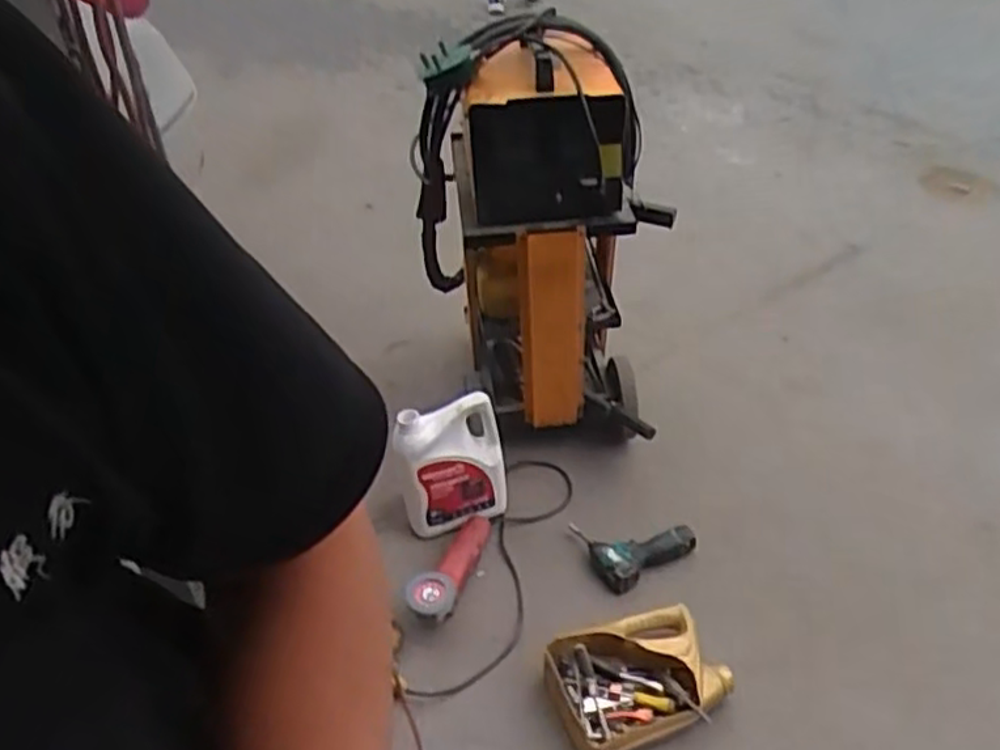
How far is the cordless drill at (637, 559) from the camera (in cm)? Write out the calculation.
Opposite edges: (571, 532), (695, 533)
True size ≈ 24.7 cm
Apparent size = √((695 - 571)² + (533 - 532)²) = 124 px
Focal length ≈ 820 px
Distance from the camera = focal length × true size / apparent size = 820 × 24.7 / 124 = 163.3 cm
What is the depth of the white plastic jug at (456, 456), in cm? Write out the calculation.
Opposite edges: (409, 408), (435, 537)
True size ≈ 26.5 cm
Apparent size = √((435 - 409)² + (537 - 408)²) = 132 px
Distance from the camera = focal length × true size / apparent size = 820 × 26.5 / 132 = 164.6 cm
